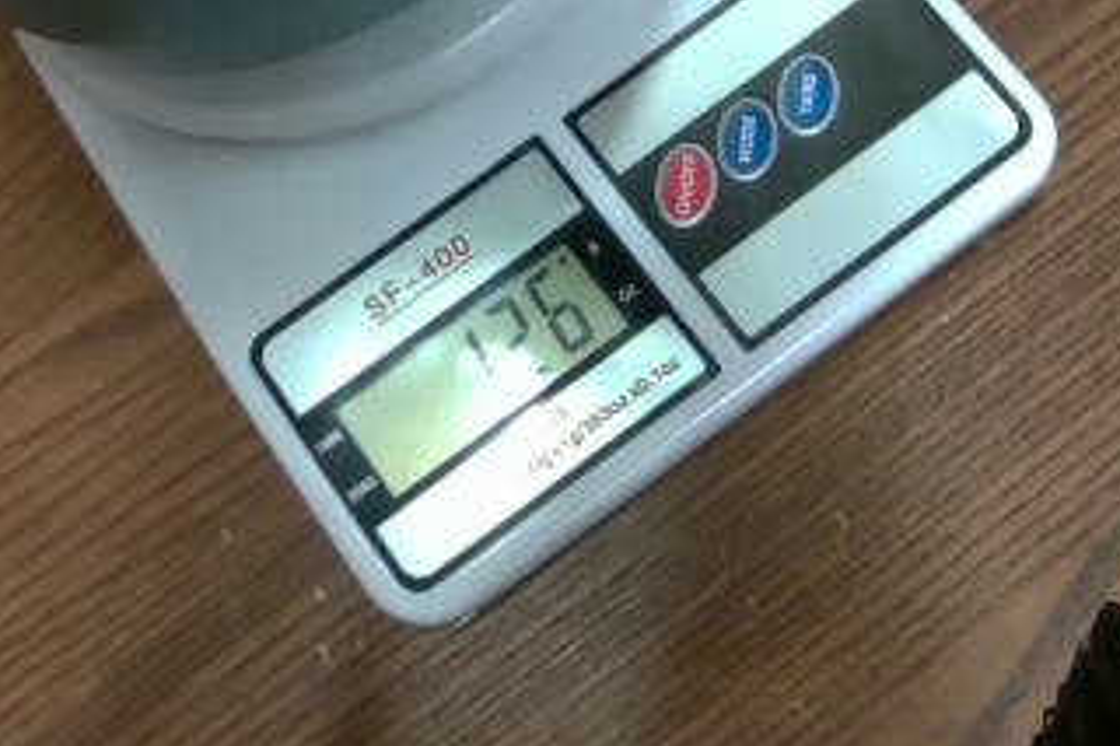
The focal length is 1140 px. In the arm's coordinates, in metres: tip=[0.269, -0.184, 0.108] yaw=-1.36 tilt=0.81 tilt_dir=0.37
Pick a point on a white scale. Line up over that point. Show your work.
White scale: at (197, 187)
Going straight down, the gripper lands at: (629, 699)
Offset right in the image ≈ -0.080 m
Offset up in the image ≈ 0.093 m
Image right, in the arm's axes = (cos(yaw), sin(yaw)) = (cos(-1.36), sin(-1.36)) = (0.209, -0.978)
Image up, in the arm's axes = (-sin(yaw), cos(yaw)) = (0.978, 0.209)
Move = offset right × image right + offset up × image up = -0.080 × (0.209, -0.978) + 0.093 × (0.978, 0.209) = (0.074, 0.098) m
Goal = tip + move = (0.269, -0.184) + (0.074, 0.098) = (0.343, -0.086) m
Length of the move = √(0.074² + 0.098²) = 0.123 m
Lined up before moving (within 0.02 m)? 0.123 ≥ 0.02, so no
